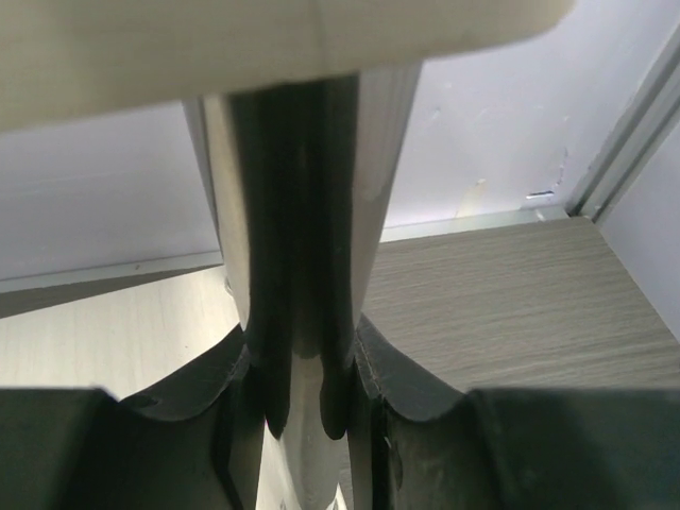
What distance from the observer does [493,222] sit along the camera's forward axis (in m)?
0.483

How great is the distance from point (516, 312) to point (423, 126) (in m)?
0.181

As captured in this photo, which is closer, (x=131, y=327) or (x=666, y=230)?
(x=131, y=327)

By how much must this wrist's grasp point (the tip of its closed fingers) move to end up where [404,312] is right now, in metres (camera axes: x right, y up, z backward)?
(0.067, -0.031, -0.257)

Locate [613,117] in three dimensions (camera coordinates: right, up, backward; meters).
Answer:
(0.249, 0.126, -0.432)

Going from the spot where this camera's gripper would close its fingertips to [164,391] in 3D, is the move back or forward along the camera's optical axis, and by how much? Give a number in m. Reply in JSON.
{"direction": "back", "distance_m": 0.072}

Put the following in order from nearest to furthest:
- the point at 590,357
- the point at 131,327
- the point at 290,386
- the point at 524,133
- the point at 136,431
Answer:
the point at 136,431
the point at 290,386
the point at 131,327
the point at 590,357
the point at 524,133

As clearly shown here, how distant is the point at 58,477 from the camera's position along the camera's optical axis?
0.099ft

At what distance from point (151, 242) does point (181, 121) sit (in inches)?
5.32

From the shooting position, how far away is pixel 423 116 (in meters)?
0.386

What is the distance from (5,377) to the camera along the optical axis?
28.9 cm

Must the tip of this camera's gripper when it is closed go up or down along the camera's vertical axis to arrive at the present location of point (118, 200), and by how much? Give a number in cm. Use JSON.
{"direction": "up", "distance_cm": 6.7}

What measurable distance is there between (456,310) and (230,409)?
1.176ft

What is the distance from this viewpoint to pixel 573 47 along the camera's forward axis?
1.203 feet

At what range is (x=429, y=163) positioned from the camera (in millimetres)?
427

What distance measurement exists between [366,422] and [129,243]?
1.298ft

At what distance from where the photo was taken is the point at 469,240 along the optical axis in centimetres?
46.2

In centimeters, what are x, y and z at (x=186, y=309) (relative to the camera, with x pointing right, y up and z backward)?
(-11.0, -3.9, -32.3)

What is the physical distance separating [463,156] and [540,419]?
0.423 meters

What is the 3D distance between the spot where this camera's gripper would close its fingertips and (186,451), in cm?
10.0

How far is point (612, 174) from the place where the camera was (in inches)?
18.38

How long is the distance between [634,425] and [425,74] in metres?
0.358

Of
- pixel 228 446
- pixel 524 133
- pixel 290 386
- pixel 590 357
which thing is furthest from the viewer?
pixel 524 133

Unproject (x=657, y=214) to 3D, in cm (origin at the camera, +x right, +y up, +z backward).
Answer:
(29.0, 3.7, -43.5)

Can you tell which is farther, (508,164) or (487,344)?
(508,164)

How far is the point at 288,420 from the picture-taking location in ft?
0.333

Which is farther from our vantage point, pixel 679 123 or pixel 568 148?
pixel 568 148
